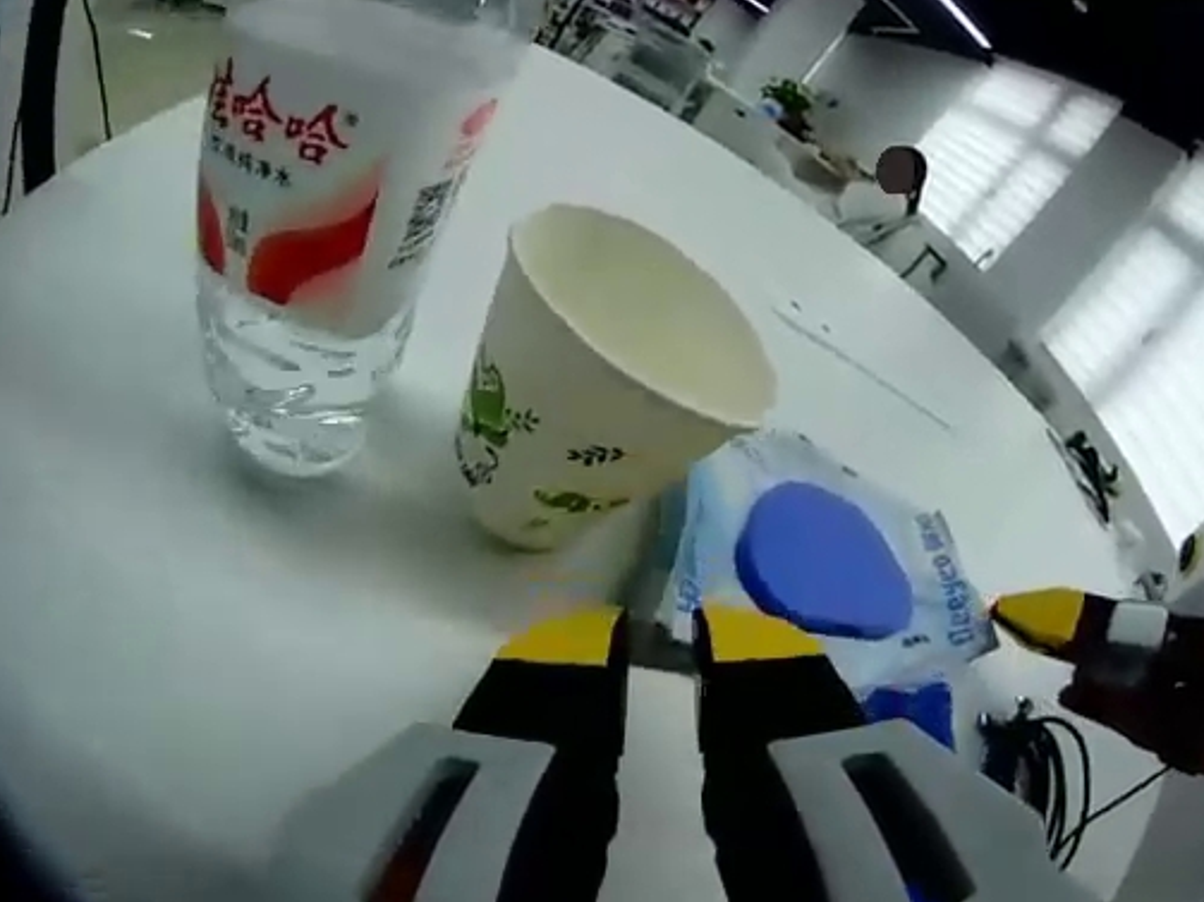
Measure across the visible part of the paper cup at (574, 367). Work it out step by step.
Real size ≈ 8.3 cm
Edge pixels: (458, 444), (710, 278)
Apparent size = √((710 - 458)² + (444 - 278)²) = 302 px
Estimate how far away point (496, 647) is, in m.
0.12
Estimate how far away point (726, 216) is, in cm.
52.1
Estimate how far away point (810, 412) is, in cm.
31.7
